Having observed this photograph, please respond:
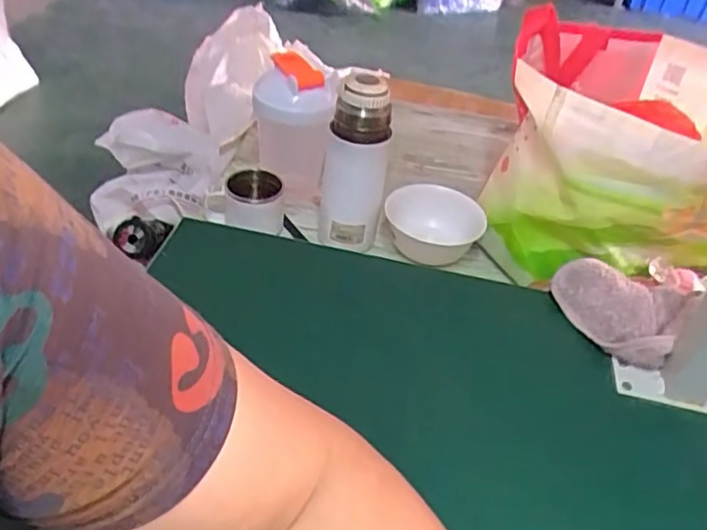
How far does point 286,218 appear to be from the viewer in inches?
30.99

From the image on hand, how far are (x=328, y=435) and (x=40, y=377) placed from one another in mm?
166

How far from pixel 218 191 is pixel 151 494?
0.51 metres

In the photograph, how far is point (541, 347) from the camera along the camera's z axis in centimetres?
54.1

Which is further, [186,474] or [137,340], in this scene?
[186,474]

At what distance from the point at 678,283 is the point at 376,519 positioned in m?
0.43

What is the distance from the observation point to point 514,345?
545 millimetres

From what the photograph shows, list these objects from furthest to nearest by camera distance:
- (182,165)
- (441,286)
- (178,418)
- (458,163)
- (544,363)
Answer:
(182,165), (458,163), (441,286), (544,363), (178,418)

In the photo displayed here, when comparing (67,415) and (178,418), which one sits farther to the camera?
(178,418)

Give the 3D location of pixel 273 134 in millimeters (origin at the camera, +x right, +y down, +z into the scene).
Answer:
(-94, -154, 744)

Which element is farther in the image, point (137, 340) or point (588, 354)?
point (588, 354)

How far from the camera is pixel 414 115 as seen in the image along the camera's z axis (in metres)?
1.10

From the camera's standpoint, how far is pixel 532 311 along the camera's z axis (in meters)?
0.57

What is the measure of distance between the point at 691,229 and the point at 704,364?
7.92 inches

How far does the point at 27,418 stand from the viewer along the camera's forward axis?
21.8 centimetres

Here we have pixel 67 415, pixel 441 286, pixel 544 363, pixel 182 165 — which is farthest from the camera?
pixel 182 165

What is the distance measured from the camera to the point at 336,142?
0.67 meters

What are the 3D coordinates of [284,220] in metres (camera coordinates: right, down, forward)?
(-0.085, -0.055, 0.772)

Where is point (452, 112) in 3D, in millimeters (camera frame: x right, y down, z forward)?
(178, -272, 1127)

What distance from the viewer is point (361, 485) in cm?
32.6

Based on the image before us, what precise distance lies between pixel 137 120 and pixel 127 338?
1055mm

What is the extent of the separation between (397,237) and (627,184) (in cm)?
25.3

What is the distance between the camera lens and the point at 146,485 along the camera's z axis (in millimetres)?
261
